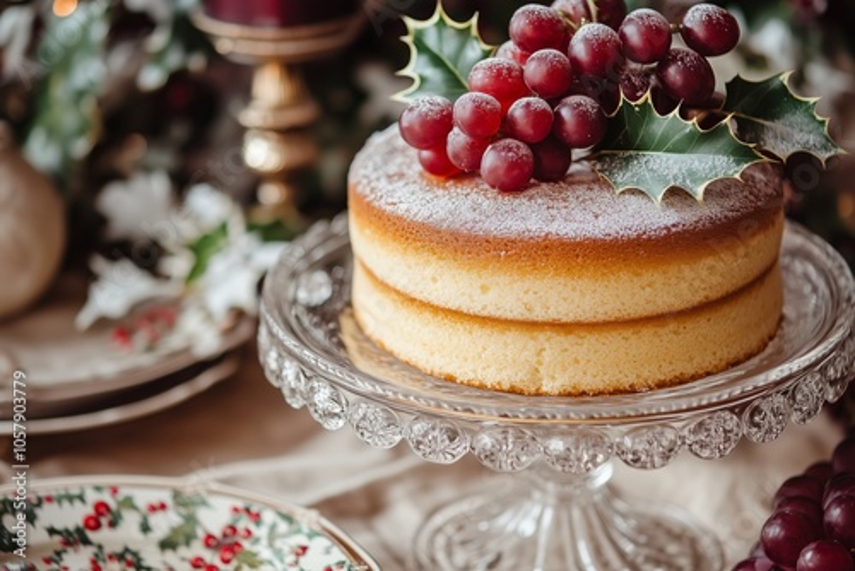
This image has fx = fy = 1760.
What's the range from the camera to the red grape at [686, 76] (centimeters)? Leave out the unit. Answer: 72.8
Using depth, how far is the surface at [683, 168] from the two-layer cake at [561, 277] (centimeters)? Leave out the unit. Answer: 6.7
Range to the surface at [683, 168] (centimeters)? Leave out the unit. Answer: 71.9
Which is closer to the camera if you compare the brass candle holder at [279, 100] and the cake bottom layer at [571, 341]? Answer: cake bottom layer
